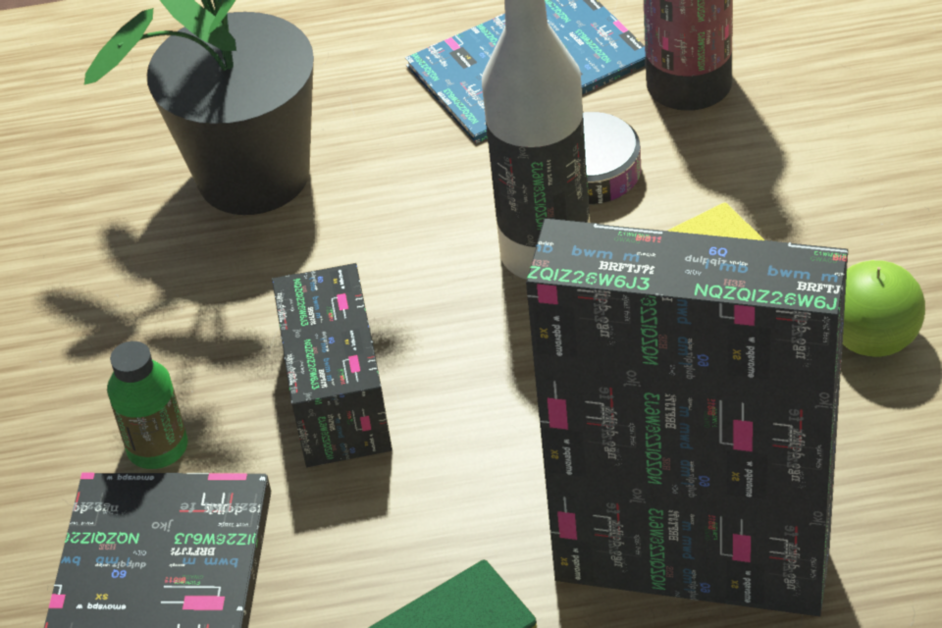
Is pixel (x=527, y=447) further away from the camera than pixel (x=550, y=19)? nope
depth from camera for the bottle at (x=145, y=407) 1.62 metres
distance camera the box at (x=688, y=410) 1.39 metres
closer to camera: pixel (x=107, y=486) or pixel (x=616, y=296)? pixel (x=616, y=296)
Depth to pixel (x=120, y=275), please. 1.81 metres
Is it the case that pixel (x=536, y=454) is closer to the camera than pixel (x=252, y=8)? yep
